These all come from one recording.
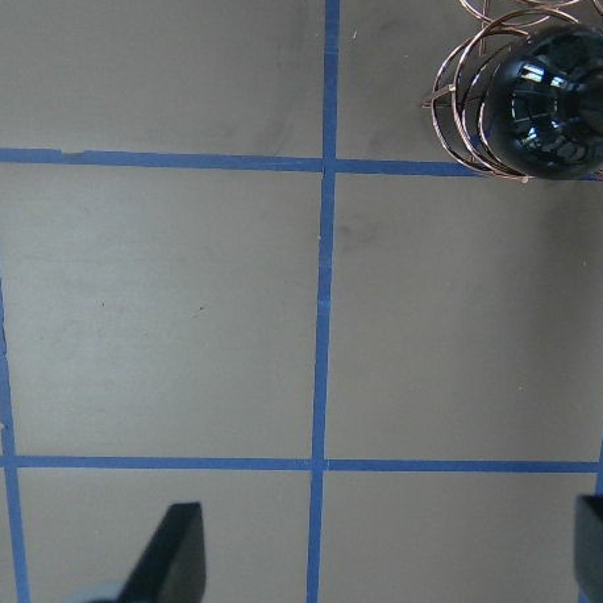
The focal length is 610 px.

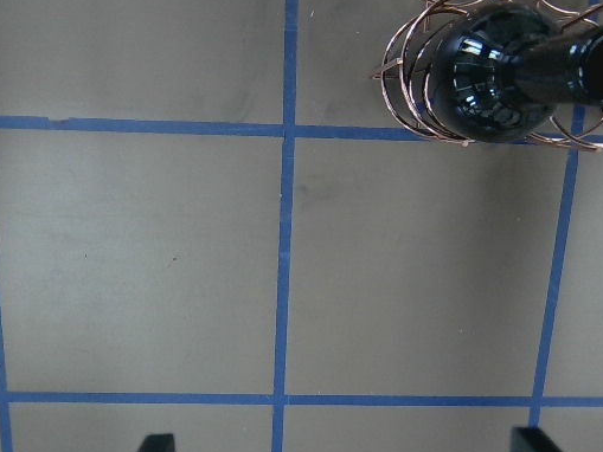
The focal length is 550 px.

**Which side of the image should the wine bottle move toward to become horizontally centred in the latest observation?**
Left.

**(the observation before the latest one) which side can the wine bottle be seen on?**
Right.

